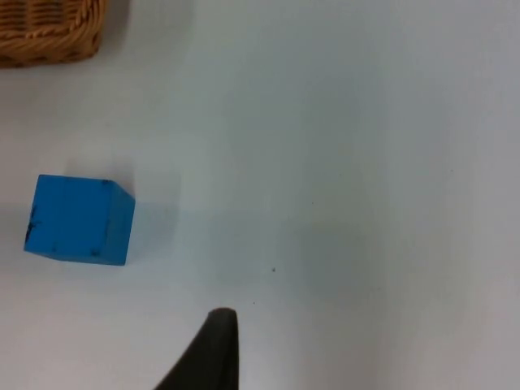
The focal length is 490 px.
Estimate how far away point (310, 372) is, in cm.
32.8
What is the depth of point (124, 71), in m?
0.39
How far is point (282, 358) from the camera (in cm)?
33.1
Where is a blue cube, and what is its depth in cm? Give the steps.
Location: (77, 220)
Endpoints: (30, 213), (131, 226)
Size in the image = √((131 - 30)² + (226 - 213)²) = 102 px
True size ≈ 6.6 cm
Distance from the camera = focal length · true size / size in the image = 490 · 6.6 / 102 = 31.7 cm
